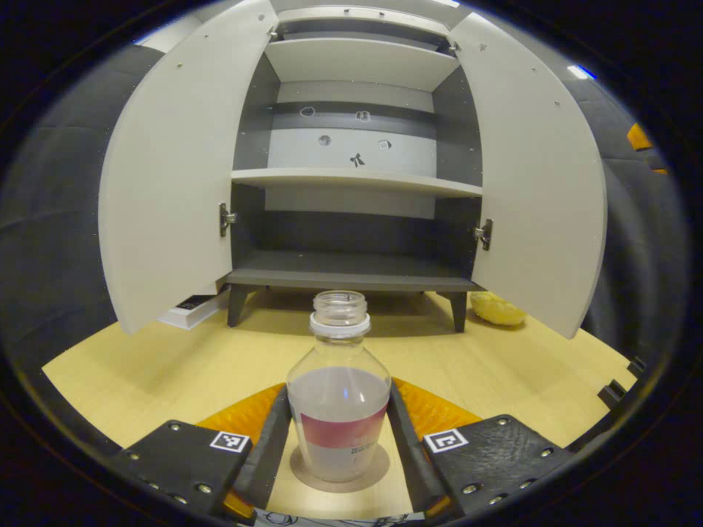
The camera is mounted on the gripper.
Between the table seen at 157,374 and the surface at 379,348, what's closest to the camera?
A. the table seen at 157,374
B. the surface at 379,348
Answer: A
Which is closer: the surface at 474,263, the surface at 506,272?
A. the surface at 474,263
B. the surface at 506,272
Answer: B
In this image, is the surface at 408,275 over 20 centimetres away from the camera?
A. No
B. Yes
Answer: B
Estimate, in the real 3D scene, the distance from the surface at 471,219 to the table seen at 157,374.
A. 67.3 centimetres
B. 120.0 centimetres
Answer: A
How far back from the lens is the surface at 444,413?
A. 9.3 centimetres
B. 14.3 centimetres
Answer: A
the surface at 198,197 further than 20 centimetres from cam
A. No
B. Yes
Answer: B
Estimate depth: the surface at 471,219.
A. 44.9 centimetres
B. 85.7 centimetres
Answer: A
